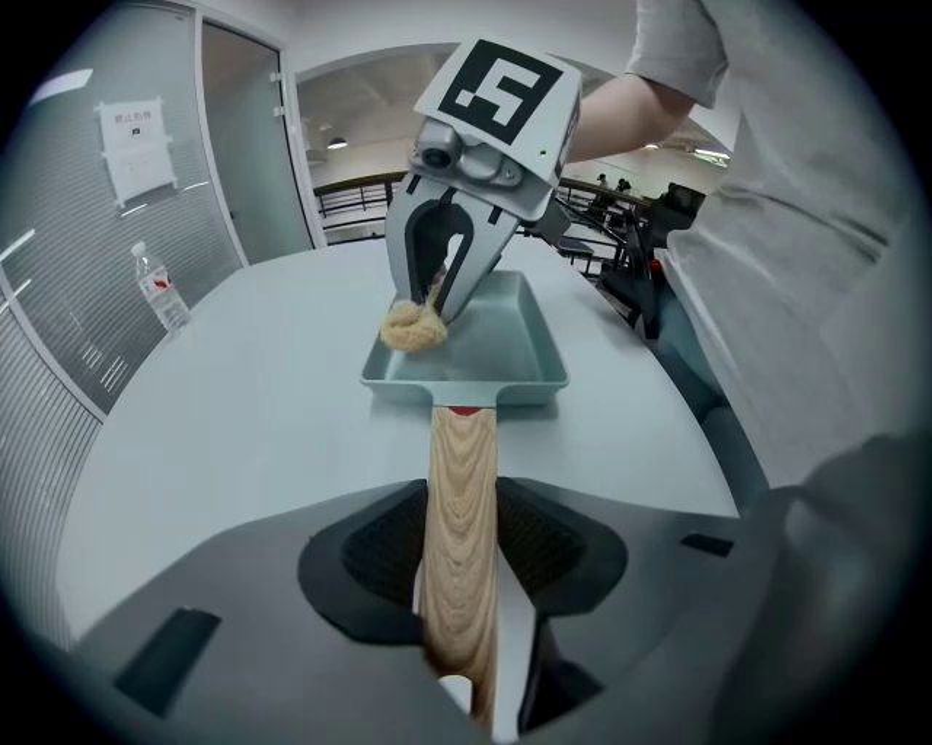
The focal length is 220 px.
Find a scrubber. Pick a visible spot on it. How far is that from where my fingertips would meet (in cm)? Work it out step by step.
Where the fingertips would meet: at (475, 475), depth ≈ 11.0 cm
Scrubber: at (412, 329), depth ≈ 14.8 cm
Ahead = object depth - fingertip depth = 14.8 - 11.0 = 3.8 cm
Right of the fingertips ≈ -4.1 cm
Down from the fingertips ≈ -8.5 cm
Straight-line distance = sqrt(ahead^2 + right^2 + down^2) = sqrt(3.8^2 + (-4.1)^2 + (-8.5)^2) = 10.2 cm
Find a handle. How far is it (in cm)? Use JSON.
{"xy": [460, 495], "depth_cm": 9.8}
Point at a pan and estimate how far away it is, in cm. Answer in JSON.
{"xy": [510, 349], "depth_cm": 23.2}
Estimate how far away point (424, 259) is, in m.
0.168
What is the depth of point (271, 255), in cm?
136.3
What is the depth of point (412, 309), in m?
0.156
